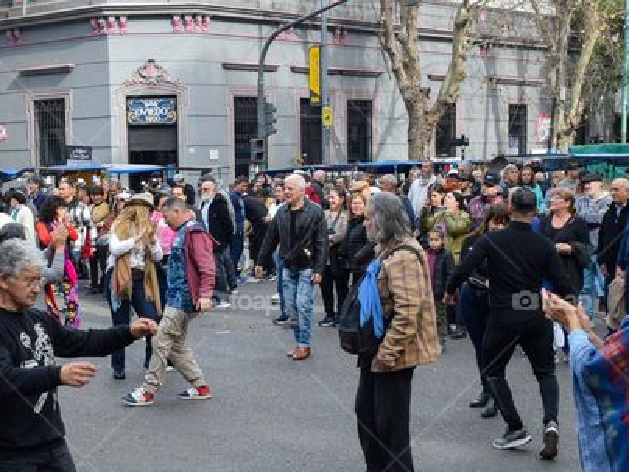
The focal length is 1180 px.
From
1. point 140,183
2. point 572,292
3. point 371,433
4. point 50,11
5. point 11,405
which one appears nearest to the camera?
point 11,405

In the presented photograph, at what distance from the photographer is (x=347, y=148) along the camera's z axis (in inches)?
1543

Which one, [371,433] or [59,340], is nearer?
[59,340]

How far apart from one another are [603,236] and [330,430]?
426cm

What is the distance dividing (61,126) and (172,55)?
3.97 m

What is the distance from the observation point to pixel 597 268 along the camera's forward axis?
13.2m

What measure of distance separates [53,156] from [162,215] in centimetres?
2518

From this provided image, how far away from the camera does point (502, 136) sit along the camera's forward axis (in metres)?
46.6

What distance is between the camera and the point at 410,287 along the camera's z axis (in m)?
7.13

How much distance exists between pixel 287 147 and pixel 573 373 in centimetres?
3246

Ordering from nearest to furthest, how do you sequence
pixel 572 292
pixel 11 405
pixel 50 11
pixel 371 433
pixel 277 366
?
pixel 11 405 → pixel 371 433 → pixel 572 292 → pixel 277 366 → pixel 50 11

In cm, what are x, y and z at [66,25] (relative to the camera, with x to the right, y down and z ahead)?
(-722, -609, 3435)

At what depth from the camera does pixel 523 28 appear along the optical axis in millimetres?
45727

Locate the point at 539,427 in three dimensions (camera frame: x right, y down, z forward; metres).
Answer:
(1.71, 1.46, 9.08)

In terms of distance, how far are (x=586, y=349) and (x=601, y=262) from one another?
7.87m

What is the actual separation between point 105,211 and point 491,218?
8061mm

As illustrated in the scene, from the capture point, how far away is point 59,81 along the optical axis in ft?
113

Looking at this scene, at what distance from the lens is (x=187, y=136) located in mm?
34106

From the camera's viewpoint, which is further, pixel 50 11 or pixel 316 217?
pixel 50 11

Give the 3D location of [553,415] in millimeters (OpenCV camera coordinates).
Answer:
(1634, 1234, 8196)

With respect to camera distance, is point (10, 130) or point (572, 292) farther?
point (10, 130)

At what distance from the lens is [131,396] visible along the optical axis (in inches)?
398

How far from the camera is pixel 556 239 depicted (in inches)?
424
